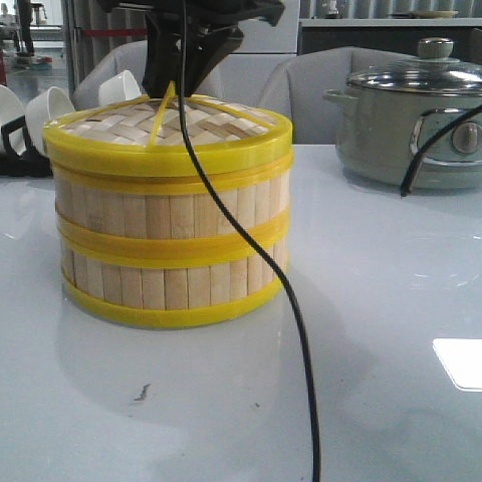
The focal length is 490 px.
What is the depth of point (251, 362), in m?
0.368
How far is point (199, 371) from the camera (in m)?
0.360
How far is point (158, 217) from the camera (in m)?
0.367
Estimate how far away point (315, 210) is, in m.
0.647
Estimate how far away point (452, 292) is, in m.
0.453
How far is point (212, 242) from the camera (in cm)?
38.0
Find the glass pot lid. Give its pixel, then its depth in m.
(435, 69), 0.699 m
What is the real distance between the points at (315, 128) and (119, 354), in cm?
83.9
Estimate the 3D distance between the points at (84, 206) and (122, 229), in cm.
3.6
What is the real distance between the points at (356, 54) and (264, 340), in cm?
93.2
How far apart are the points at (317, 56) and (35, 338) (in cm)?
95.1
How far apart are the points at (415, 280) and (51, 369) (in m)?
0.337
